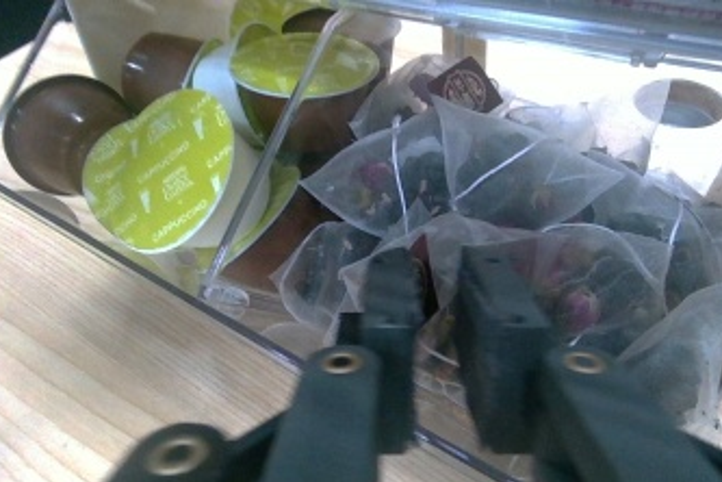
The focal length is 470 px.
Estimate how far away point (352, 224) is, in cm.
15.5
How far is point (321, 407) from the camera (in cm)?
6.1
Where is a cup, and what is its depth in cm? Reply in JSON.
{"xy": [68, 109], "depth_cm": 18.2}
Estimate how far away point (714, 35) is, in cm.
7.6
